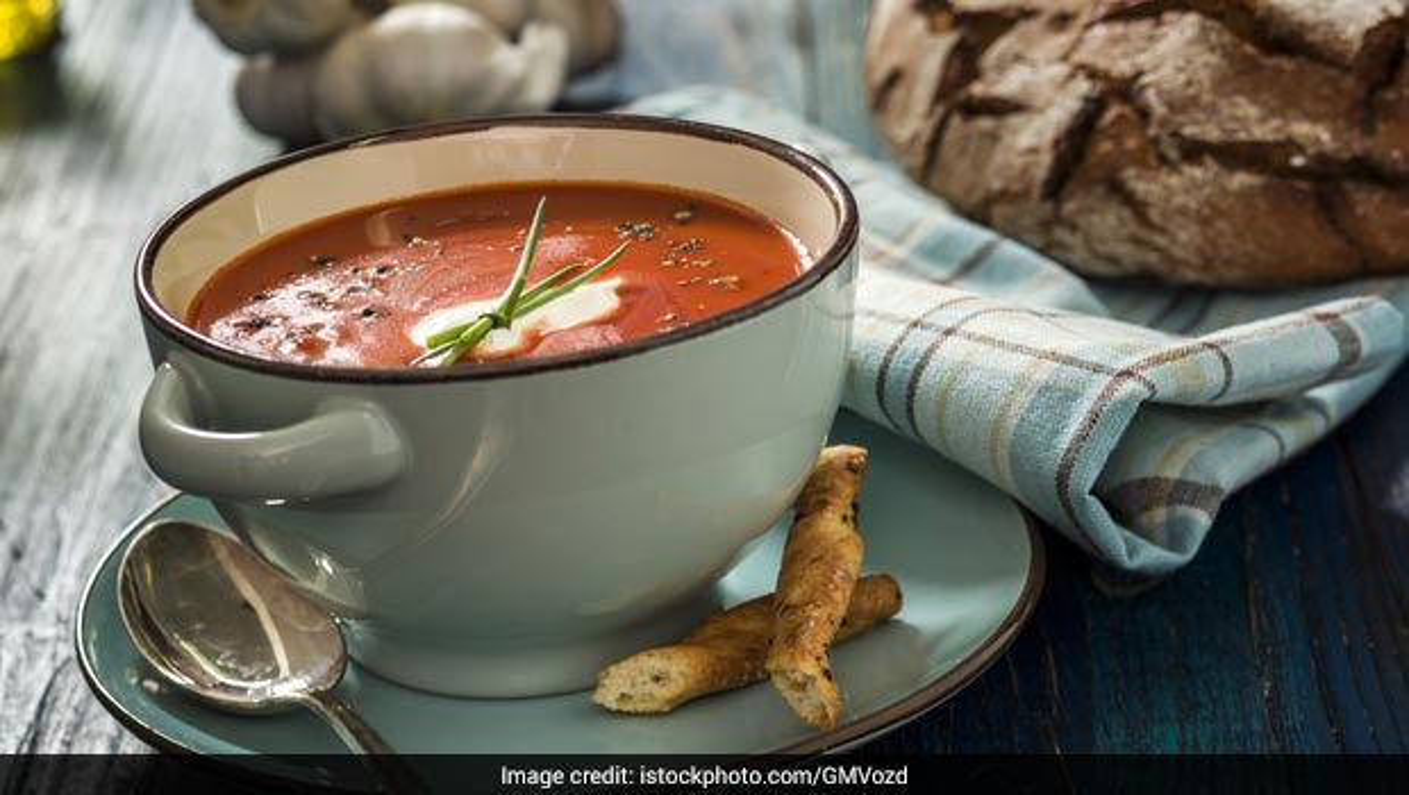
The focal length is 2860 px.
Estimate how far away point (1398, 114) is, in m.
0.695
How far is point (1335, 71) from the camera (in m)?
0.698
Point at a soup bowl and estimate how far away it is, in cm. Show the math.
Position in the image: (526, 444)
Opposite edges: (151, 457), (839, 375)
Apparent span = sqrt((839 - 151)^2 + (457 - 375)^2) = 693 px
Physical span ≈ 12.6 cm
Distance = focal length * physical span / apparent span = 2860 * 12.6 / 693 = 52.0 cm
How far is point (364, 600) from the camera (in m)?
0.537
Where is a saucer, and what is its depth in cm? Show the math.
Position in the image: (880, 666)
Opposite edges: (123, 721), (1037, 584)
Apparent span = sqrt((1037 - 123)^2 + (721 - 584)^2) = 924 px
Physical span ≈ 17.5 cm
Distance = focal length * physical span / apparent span = 2860 * 17.5 / 924 = 54.2 cm
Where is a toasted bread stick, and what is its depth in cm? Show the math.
Position in the image: (726, 653)
Opposite edges: (594, 700), (898, 589)
Apparent span = sqrt((898 - 594)^2 + (700 - 589)^2) = 324 px
Physical span ≈ 6.0 cm
Distance = focal length * physical span / apparent span = 2860 * 6.0 / 324 = 53.0 cm
